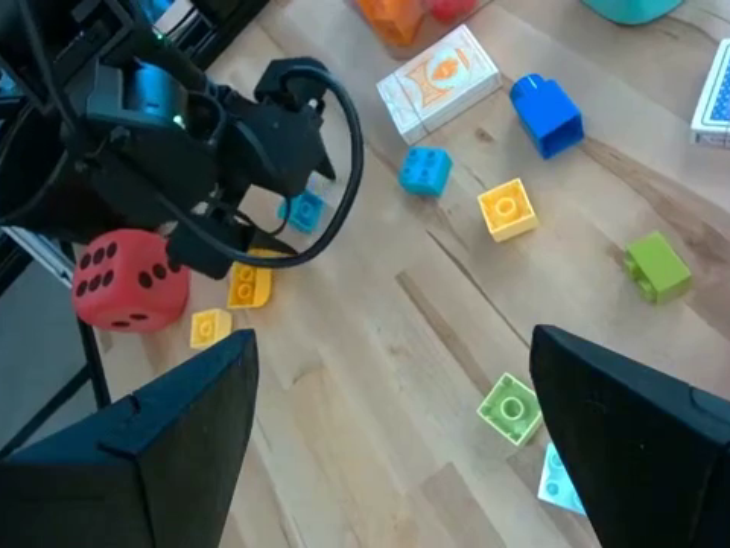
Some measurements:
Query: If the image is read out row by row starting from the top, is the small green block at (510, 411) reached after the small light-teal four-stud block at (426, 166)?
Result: Yes.
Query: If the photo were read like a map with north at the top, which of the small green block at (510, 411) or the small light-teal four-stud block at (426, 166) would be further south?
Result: The small green block.
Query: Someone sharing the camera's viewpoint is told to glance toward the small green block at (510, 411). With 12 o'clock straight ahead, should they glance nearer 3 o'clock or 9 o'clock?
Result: 3 o'clock.
